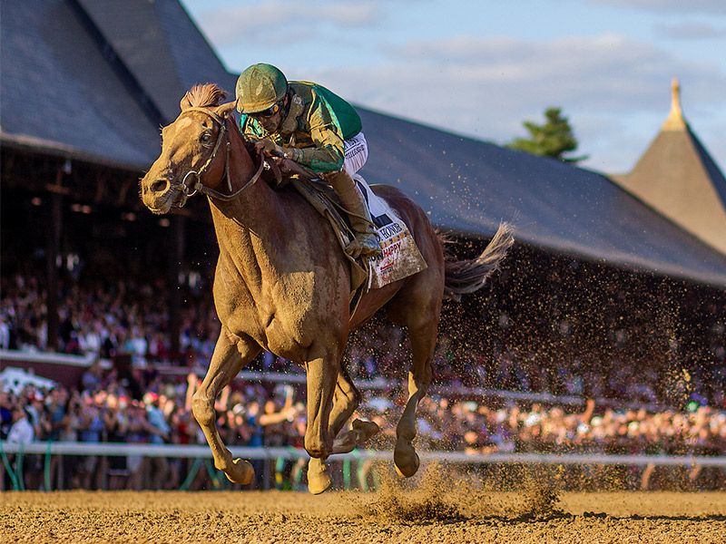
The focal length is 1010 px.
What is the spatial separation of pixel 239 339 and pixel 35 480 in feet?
18.4

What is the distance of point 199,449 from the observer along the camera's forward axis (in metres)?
11.0

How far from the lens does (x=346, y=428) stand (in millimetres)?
12203

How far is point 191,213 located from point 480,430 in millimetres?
5733

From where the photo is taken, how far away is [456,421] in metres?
13.4

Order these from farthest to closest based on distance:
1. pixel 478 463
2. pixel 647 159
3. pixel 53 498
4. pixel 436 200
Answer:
pixel 647 159, pixel 436 200, pixel 478 463, pixel 53 498

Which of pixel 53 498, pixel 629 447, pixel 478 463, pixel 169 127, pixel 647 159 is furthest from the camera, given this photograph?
pixel 647 159

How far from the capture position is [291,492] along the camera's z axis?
1155cm

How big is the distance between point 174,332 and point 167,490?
15.4 ft

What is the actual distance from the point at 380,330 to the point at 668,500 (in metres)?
6.24

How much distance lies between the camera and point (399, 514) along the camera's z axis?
6.80 m

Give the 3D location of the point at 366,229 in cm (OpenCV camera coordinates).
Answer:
(2, -26, 615)

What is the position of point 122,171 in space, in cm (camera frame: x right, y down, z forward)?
(-341, -142, 1435)

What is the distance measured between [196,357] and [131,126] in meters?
3.73

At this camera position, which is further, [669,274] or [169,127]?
[669,274]

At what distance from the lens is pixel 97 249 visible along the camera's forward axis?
1909 centimetres

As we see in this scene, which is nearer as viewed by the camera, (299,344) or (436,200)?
(299,344)

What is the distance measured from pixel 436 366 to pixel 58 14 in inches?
349

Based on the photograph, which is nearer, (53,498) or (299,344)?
(299,344)

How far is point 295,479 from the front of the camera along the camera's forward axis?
11906 millimetres

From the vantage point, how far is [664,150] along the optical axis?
30641 mm

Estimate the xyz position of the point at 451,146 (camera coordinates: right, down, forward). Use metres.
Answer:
(2.07, -2.94, 23.69)

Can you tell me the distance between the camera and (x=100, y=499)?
9.53 metres
